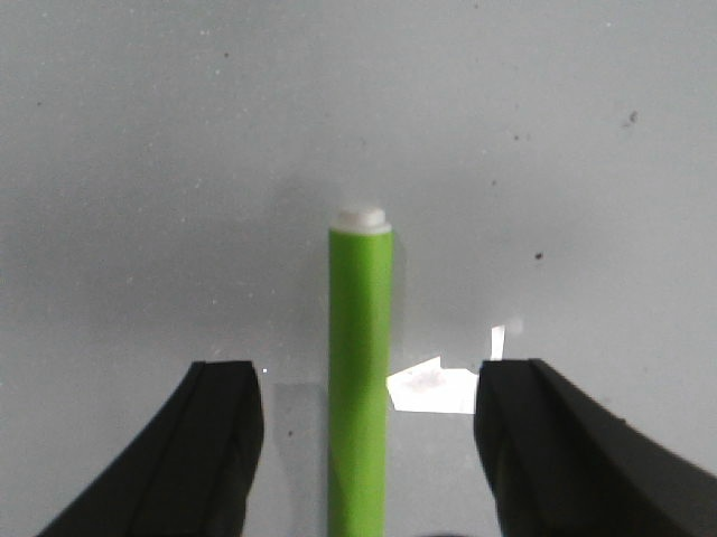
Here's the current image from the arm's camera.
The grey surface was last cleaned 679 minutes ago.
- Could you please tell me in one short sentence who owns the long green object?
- I'm sorry, but I can't tell from the photo who owns it.
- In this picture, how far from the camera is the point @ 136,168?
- 142mm
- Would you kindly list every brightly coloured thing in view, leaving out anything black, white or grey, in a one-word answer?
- Marker
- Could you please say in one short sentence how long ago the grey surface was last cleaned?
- The grey surface was last cleaned 679 minutes ago.
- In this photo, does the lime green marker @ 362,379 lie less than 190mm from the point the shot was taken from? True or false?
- true
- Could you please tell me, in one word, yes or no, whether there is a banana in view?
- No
